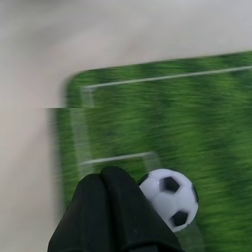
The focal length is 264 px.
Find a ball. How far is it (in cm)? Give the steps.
Location: (170, 198)
Opposite edges: (151, 171), (193, 220)
Apparent size = sqrt((193 - 151)**2 + (220 - 171)**2) = 65 px
Physical size ~ 2.5 cm
Depth = focal length * physical size / apparent size = 264 * 2.5 / 65 = 10.2 cm
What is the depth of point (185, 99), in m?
0.144
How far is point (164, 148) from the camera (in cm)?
12.8
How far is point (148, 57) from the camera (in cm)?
16.9
